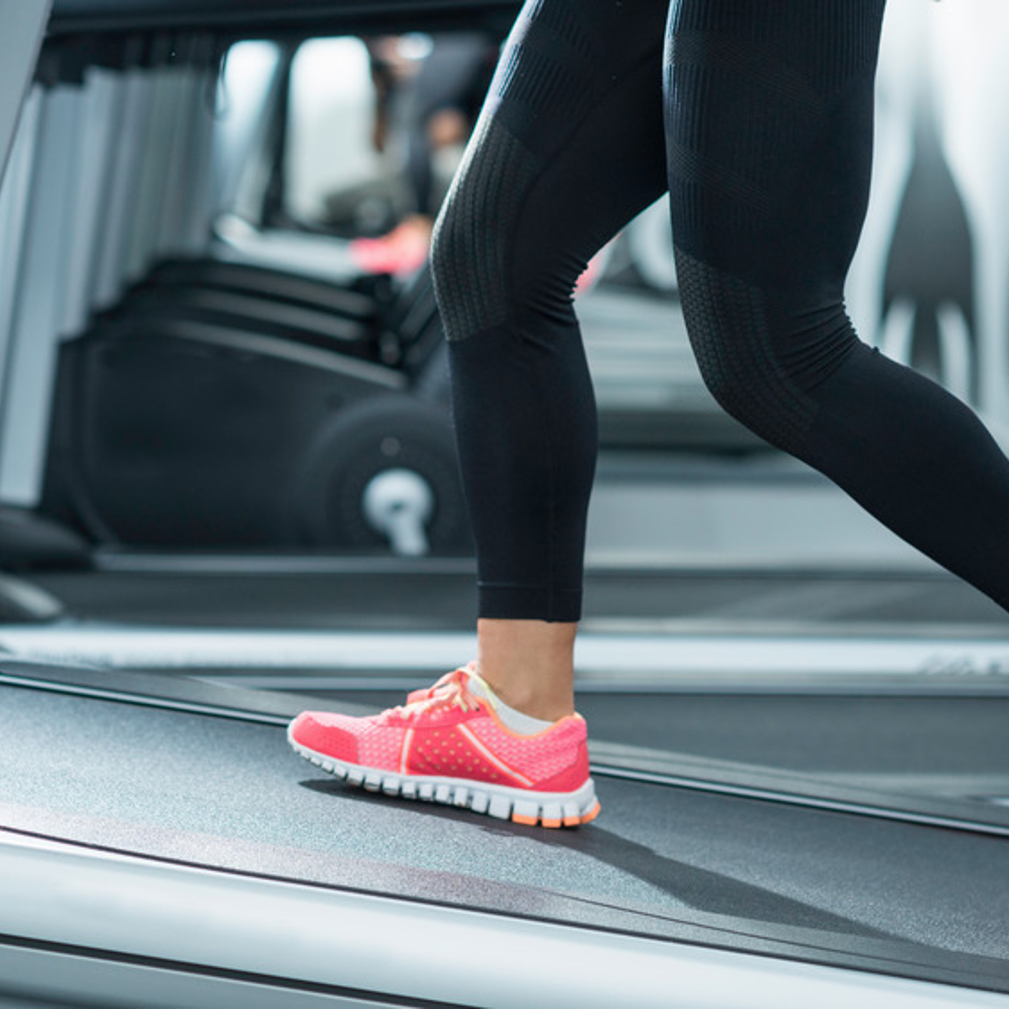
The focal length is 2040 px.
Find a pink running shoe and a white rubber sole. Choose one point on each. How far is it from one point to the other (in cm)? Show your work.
Pink running shoe: at (458, 754), depth ≈ 167.8 cm
White rubber sole: at (467, 794), depth ≈ 169.1 cm
Gap across the image ≈ 3.5 cm
Depth gap = 169.1 - 167.8 = 1.3 cm
Distance = √(gap across the image² + depth gap²) = √(3.5² + 1.3²) = 3.7 cm
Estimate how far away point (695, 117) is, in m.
1.441
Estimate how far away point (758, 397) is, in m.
1.464
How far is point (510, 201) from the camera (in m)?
1.575
